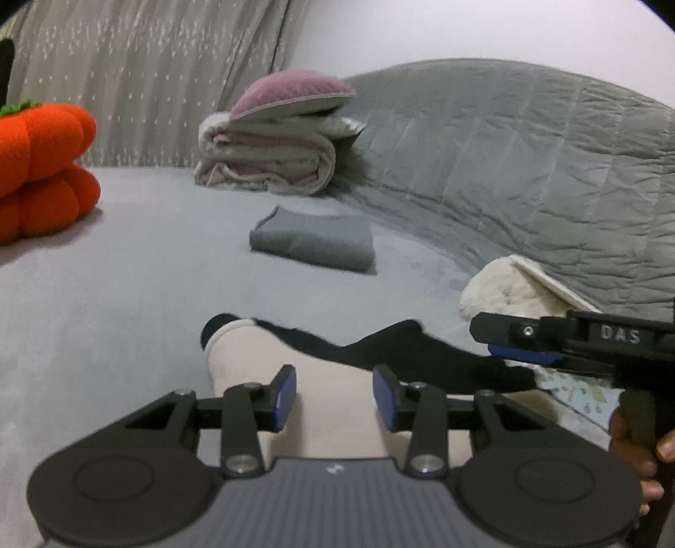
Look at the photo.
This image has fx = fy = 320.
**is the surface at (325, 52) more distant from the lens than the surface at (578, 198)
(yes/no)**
yes

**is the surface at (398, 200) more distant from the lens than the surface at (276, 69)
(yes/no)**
no

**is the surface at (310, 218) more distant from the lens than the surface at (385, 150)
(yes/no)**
no

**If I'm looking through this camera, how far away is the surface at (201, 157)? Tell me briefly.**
Maybe 89.5cm.

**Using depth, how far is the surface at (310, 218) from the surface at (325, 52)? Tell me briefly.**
About 169.2cm.

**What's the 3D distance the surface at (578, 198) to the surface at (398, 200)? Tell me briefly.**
Estimated: 51.7cm.

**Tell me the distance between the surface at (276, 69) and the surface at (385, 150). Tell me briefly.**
Approximately 161.6cm.

